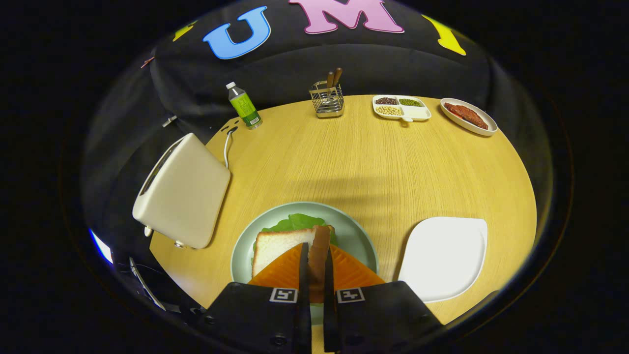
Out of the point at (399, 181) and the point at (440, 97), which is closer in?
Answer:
The point at (399, 181).
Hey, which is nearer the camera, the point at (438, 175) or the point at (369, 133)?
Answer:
The point at (438, 175).
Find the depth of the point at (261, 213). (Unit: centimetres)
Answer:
25.5 cm.
